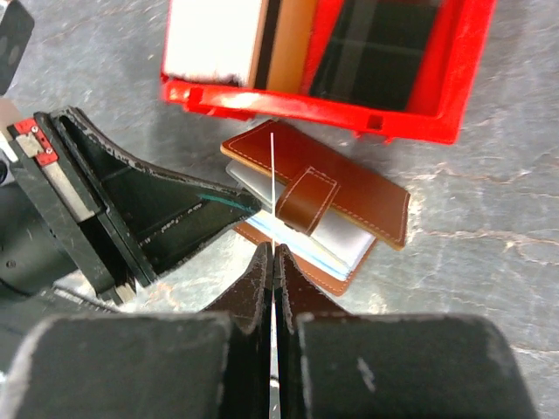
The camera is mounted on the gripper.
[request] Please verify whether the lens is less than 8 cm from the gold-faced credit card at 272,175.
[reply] no
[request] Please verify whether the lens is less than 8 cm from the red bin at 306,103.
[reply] no
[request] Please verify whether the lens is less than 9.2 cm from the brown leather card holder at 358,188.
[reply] no
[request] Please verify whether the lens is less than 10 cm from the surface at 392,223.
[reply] no
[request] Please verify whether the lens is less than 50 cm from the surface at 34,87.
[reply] yes
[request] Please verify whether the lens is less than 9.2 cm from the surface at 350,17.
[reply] no
